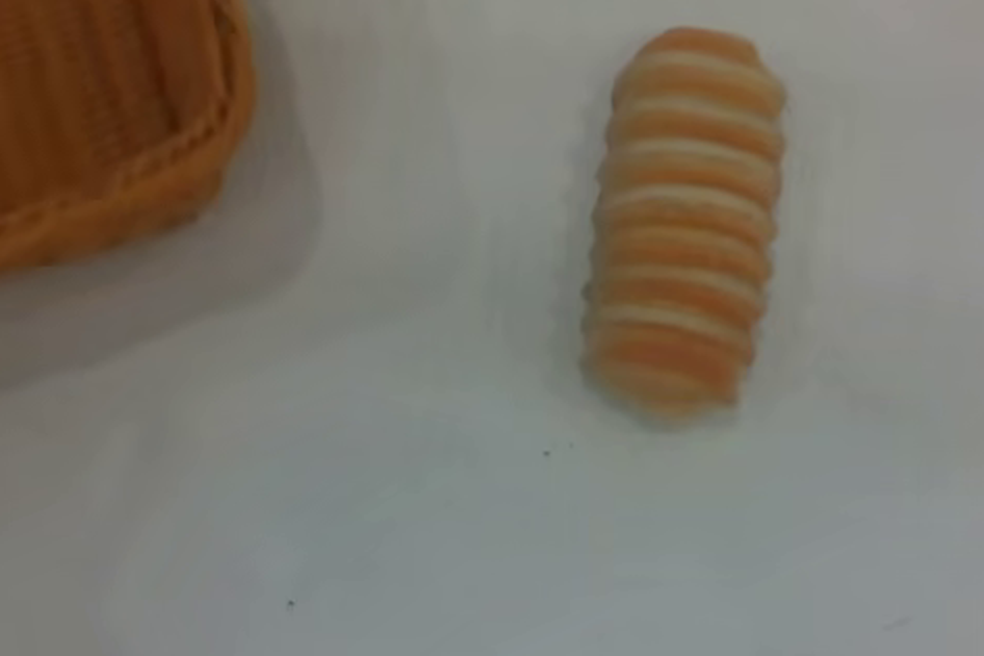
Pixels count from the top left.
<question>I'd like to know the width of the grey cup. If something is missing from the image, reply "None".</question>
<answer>None</answer>
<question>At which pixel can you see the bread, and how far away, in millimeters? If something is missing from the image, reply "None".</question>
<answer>(685, 221), 428 mm</answer>
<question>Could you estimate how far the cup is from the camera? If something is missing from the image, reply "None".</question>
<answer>None</answer>
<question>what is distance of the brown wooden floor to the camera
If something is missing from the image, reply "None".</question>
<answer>None</answer>
